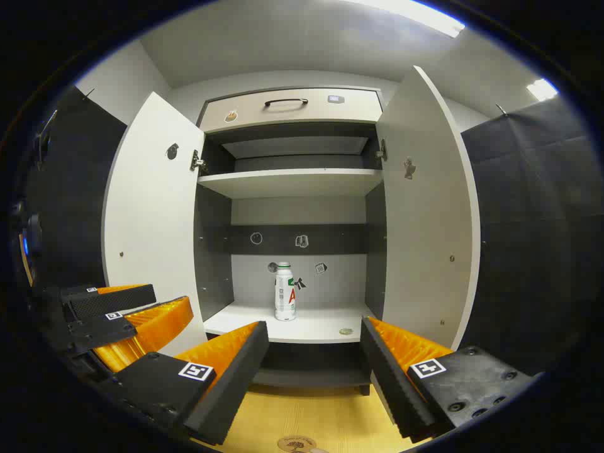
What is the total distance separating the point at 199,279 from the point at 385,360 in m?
0.512

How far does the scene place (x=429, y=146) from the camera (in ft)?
0.749

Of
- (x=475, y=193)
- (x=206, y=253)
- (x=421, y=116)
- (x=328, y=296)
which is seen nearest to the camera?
(x=475, y=193)

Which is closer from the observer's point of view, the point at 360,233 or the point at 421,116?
the point at 421,116

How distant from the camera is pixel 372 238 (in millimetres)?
597

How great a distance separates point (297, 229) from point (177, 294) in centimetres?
44.7

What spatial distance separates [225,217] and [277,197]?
20.0 cm

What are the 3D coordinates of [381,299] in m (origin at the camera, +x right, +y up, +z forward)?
(0.211, -0.221, 0.474)

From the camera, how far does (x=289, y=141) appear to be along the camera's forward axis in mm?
584

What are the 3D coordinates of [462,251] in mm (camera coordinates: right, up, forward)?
(183, -32, 176)

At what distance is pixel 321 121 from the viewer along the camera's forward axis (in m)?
0.451

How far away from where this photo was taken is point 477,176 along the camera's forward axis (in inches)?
29.36

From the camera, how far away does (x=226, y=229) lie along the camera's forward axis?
26.43 inches

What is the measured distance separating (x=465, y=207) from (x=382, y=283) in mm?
371

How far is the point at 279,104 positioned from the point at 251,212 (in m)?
0.426

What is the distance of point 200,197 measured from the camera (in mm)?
493

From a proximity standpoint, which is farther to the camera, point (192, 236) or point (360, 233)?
point (360, 233)

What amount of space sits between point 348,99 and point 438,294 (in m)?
0.565

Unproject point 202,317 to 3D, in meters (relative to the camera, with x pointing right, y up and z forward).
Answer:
(-0.277, -0.281, 0.455)

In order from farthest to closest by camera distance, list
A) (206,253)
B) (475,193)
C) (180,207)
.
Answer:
(206,253) > (180,207) > (475,193)

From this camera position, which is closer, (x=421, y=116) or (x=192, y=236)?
(x=421, y=116)

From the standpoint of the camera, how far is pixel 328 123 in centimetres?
45.5

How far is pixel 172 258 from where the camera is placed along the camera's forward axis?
0.360 metres
